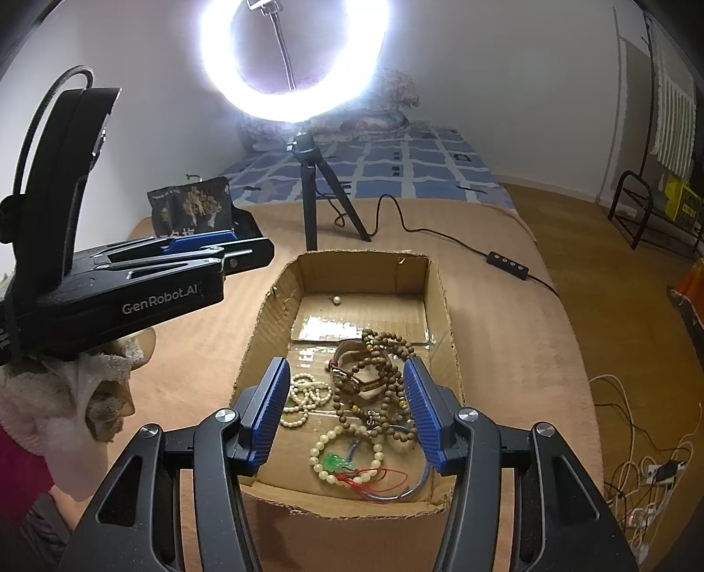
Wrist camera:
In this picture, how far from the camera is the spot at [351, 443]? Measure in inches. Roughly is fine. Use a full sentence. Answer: Seen from the camera, the spot at [351, 443] lies at a depth of 8 inches.
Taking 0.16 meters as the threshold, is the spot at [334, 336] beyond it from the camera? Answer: Yes
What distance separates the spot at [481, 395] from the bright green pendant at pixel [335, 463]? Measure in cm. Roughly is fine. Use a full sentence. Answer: The distance separating the spot at [481, 395] and the bright green pendant at pixel [335, 463] is roughly 15 centimeters.
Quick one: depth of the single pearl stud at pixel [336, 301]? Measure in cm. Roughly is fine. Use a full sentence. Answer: The camera sees the single pearl stud at pixel [336, 301] at a depth of 33 centimeters.
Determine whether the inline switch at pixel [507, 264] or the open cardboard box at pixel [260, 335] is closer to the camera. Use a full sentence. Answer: Of the inline switch at pixel [507, 264] and the open cardboard box at pixel [260, 335], the one in front from the camera's view is the open cardboard box.
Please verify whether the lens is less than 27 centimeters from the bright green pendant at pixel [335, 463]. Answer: Yes
